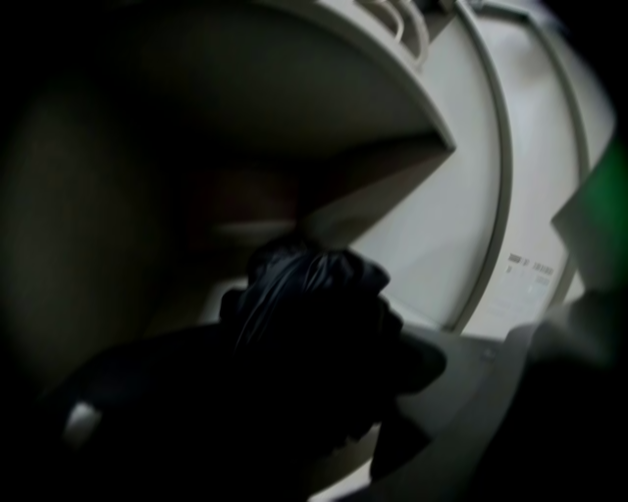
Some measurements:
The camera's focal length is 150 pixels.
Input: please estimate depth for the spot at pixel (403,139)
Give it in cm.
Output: 13.2 cm
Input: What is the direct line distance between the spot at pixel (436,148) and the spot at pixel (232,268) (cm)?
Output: 33.6 cm
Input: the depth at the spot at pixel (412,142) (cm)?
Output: 12.4 cm
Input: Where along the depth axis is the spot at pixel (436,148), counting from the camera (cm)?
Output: 10.6 cm
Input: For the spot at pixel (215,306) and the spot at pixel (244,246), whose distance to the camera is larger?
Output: the spot at pixel (244,246)
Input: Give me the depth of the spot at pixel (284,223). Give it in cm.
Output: 39.9 cm
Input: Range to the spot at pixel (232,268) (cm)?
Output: 25.0 cm
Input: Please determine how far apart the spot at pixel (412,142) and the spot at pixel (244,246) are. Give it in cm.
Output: 37.5 cm
